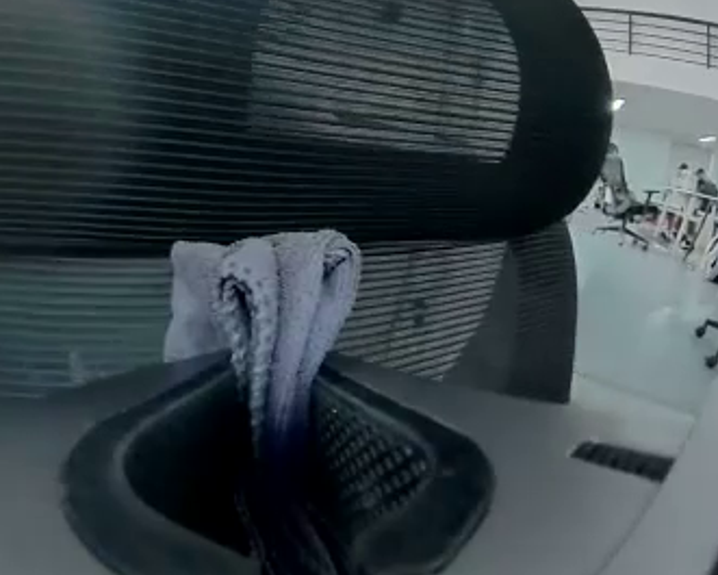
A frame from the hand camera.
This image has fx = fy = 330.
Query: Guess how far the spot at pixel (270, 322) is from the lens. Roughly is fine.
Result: About 0.09 meters
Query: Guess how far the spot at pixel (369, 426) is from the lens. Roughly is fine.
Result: About 0.08 meters
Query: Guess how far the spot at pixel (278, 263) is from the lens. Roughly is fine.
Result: About 0.09 meters
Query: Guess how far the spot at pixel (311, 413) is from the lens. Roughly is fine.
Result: About 0.10 meters
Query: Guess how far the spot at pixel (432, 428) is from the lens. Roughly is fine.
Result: About 0.08 meters
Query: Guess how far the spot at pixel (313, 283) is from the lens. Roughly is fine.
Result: About 0.09 meters
